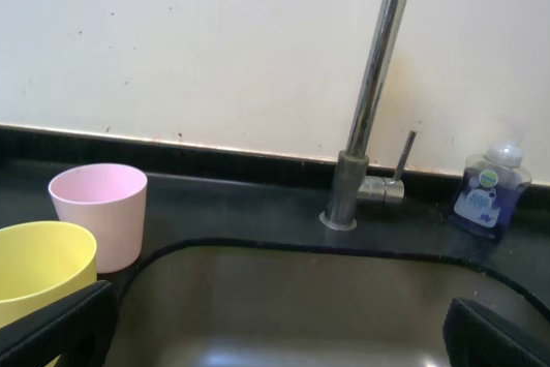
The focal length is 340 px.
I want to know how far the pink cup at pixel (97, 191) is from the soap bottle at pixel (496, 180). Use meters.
0.456 meters
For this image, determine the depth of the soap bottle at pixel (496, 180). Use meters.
0.423 meters
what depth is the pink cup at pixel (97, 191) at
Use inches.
12.5 inches
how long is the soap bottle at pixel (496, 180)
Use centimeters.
12.1 centimeters
